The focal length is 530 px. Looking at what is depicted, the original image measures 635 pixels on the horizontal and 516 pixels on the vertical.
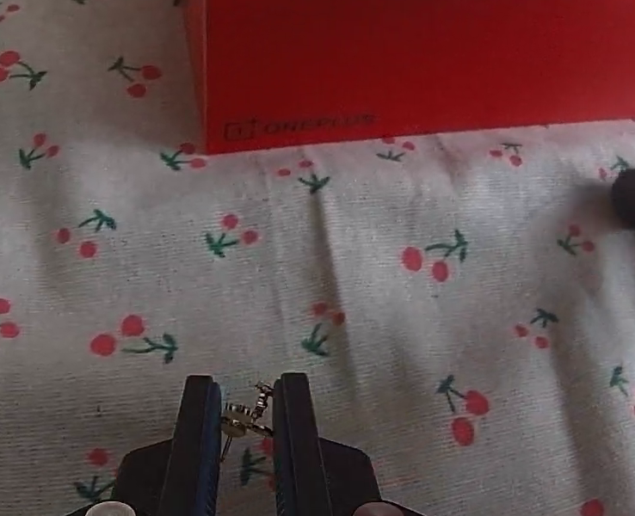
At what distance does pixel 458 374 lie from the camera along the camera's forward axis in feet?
0.483

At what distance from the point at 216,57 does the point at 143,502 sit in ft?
0.321

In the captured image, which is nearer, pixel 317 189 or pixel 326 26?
pixel 326 26

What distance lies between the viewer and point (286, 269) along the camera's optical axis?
154mm

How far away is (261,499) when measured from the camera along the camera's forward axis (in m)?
0.127

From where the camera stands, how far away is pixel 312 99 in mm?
158

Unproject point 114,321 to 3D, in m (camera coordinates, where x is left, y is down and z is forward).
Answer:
(0.046, 0.015, 0.140)

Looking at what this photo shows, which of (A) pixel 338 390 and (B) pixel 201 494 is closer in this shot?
(B) pixel 201 494

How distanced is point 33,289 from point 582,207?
15.2cm

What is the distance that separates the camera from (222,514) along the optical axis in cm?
12.4

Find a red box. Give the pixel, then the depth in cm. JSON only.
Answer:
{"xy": [460, 64], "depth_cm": 15.8}

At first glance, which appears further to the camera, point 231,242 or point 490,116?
point 490,116

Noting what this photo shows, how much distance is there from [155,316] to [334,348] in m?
0.042

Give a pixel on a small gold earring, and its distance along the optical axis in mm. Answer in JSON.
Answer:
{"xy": [242, 415], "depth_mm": 134}

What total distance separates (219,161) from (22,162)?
0.053 metres

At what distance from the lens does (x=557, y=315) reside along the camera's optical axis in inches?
6.27

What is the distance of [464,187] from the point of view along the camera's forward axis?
0.172 m

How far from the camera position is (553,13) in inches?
5.79

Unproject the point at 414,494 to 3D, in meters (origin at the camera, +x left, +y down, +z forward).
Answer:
(-0.022, 0.052, 0.131)
